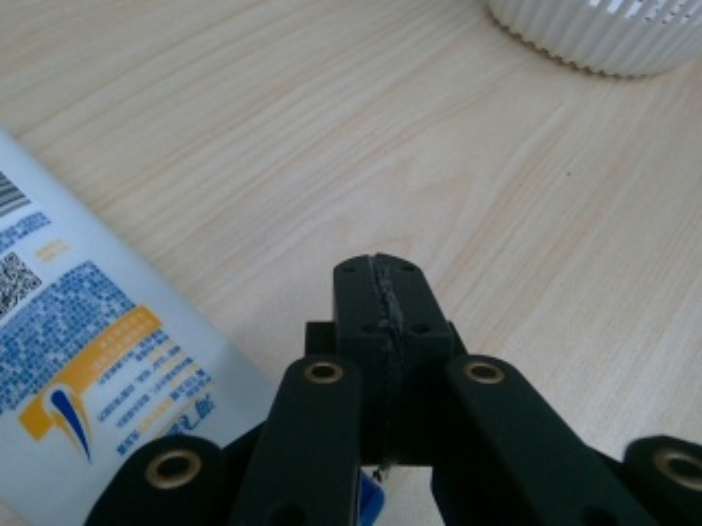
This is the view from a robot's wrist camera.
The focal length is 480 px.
How far is the bottle near 31,318 from me, looking through this camera?
[A] 2.7 centimetres
[B] 10.5 centimetres
[C] 4.2 centimetres
[D] 6.6 centimetres
Answer:
[B] 10.5 centimetres
Between the spot at 608,38 and the spot at 525,373, which is at greater depth?
[A] the spot at 525,373
[B] the spot at 608,38
Answer:
[B] the spot at 608,38
Report the depth value at the spot at 380,404.
[A] 2.4 centimetres
[B] 7.9 centimetres
[C] 5.3 centimetres
[D] 3.5 centimetres
Answer:
[B] 7.9 centimetres
How far from the camera would you say the spot at 281,255 is?
[A] 33.5 centimetres
[B] 16.2 centimetres
Answer:
[B] 16.2 centimetres
